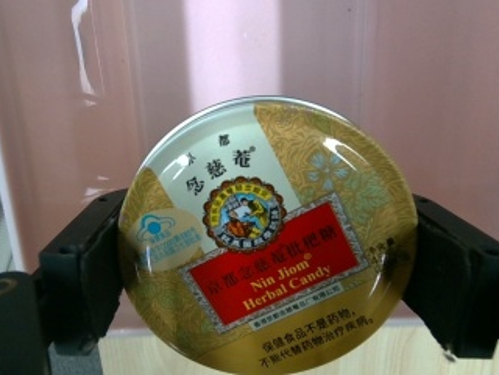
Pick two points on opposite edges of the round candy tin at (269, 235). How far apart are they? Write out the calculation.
Real span ≈ 6.3 cm
Endpoints: (120, 235), (415, 235)
Span in pixels = 415 − 120 = 295 px
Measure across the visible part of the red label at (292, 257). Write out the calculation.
Real span ≈ 3.2 cm
Endpoints: (207, 299), (343, 233)
Span in pixels = √((343 − 207)² + (299 − 233)²) = 151 px
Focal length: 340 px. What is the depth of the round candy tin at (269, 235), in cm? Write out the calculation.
Distance from the camera = focal length × real span / span in pixels = 340 × 6.3 / 295 = 7.3 cm
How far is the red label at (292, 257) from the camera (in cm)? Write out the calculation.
Distance from the camera = focal length × real span / span in pixels = 340 × 3.2 / 151 = 7.2 cm
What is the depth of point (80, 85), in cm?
20.8
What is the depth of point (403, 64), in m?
0.20
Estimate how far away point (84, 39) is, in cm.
20.1
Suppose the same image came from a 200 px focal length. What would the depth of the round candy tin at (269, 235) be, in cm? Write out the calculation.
Distance from the camera = focal length × real span / span in pixels = 200 × 6.3 / 295 = 4.3 cm
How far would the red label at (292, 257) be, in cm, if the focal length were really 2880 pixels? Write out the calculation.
Distance from the camera = focal length × real span / span in pixels = 2880 × 3.2 / 151 = 61.0 cm
